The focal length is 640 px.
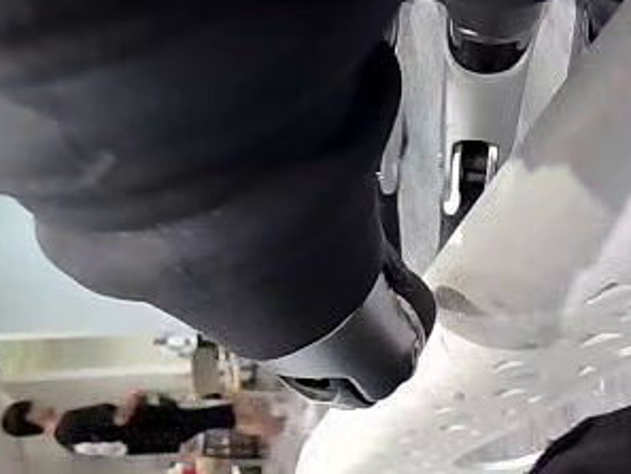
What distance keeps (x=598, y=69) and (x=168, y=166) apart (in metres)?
0.047

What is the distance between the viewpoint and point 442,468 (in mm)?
200

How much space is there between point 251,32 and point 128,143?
0.013 m

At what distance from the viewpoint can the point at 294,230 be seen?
0.213ft

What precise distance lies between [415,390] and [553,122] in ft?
0.271

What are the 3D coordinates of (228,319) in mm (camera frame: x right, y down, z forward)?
(-10, 9, 73)

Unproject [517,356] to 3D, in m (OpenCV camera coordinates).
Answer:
(0.038, 0.022, 0.118)

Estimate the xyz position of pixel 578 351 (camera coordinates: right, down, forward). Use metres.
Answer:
(0.050, 0.021, 0.115)

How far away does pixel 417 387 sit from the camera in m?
0.145

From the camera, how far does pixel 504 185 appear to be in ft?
0.292

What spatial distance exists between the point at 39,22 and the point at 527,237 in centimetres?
6.6

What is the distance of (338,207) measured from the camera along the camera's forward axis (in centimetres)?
6.7

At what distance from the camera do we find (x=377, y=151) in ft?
0.222

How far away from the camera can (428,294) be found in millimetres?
102

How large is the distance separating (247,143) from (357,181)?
0.047 ft

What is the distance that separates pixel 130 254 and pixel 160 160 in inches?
0.46

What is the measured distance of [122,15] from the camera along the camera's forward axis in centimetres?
4.8

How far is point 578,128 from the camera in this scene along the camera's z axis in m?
0.075
